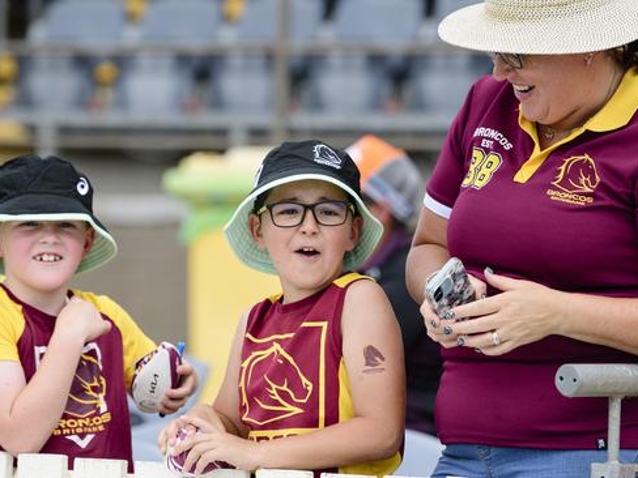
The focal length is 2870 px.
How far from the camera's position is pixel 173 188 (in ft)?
40.7

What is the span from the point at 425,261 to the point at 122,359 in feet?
2.97

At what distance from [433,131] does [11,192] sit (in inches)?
431

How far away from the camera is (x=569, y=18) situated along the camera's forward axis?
198 inches

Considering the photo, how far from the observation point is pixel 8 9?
21.8m

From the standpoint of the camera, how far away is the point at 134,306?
15085mm

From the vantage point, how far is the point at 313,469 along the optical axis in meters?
5.21

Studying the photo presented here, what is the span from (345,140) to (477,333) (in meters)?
11.7

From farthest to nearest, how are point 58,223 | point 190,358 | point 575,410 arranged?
point 190,358 > point 58,223 > point 575,410

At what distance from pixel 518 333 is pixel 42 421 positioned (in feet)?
4.30

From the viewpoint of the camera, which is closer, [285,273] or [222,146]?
[285,273]

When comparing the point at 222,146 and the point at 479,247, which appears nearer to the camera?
the point at 479,247

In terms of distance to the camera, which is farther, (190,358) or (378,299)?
(190,358)

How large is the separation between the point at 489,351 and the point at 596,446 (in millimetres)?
337

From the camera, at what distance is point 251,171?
11854 millimetres

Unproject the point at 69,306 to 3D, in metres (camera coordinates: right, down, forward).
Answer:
(-0.52, 0.14, 5.96)

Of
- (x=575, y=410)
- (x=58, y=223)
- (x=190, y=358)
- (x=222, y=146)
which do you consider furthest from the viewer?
(x=222, y=146)

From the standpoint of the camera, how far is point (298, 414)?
5.37 metres

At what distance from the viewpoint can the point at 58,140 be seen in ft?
57.6

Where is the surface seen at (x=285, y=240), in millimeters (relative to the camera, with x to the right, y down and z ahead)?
(-65, 4, 5626)

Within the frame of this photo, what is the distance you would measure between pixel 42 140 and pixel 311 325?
38.8 ft

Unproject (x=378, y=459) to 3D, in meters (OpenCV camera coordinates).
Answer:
(0.11, 0.41, 5.32)

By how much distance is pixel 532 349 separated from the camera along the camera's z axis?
5025 mm
